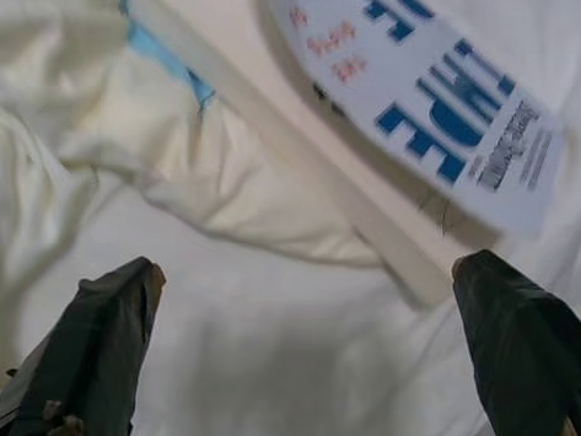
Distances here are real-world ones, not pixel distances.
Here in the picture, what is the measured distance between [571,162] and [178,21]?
0.743 feet

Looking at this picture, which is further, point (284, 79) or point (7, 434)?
point (284, 79)

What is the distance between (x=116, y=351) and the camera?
0.266 ft

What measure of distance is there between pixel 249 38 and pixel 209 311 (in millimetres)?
138

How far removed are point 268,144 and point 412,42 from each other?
10.9cm

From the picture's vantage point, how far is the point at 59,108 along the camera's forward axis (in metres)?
0.21

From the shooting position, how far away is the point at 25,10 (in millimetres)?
186

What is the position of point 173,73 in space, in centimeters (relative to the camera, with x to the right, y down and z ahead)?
(-5.3, -6.7, 22.6)

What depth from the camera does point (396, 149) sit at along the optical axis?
23.5 centimetres

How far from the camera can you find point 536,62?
0.31m

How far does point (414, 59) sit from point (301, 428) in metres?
0.20

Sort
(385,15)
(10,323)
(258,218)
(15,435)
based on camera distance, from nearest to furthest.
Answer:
(15,435)
(10,323)
(258,218)
(385,15)

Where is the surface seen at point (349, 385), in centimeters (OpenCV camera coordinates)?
(3.1, 9.0, 27.0)

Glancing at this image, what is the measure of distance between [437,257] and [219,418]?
136 mm

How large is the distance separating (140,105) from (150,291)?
0.14 meters

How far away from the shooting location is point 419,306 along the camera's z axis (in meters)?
0.27

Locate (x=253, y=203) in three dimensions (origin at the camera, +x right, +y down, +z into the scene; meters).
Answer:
(-0.018, -0.007, 0.238)

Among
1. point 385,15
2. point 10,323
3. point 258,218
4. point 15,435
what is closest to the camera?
point 15,435

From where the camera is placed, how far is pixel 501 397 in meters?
0.09

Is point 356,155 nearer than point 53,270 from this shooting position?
No

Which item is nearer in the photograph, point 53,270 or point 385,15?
point 53,270

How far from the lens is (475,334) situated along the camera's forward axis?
100 millimetres

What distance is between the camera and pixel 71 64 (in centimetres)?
20.3
